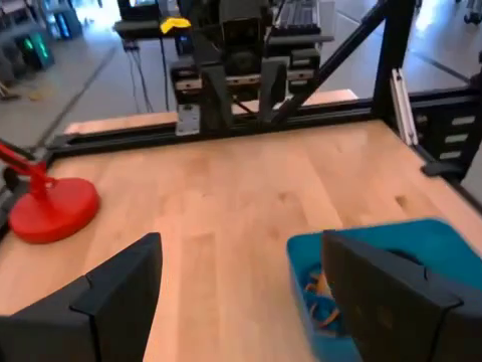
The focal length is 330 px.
You point straight at the bin at x=458, y=253 after moving 25.0 cm to the right and 12.8 cm down.
The bin at x=458, y=253 has a depth from the camera of 33.7 cm.
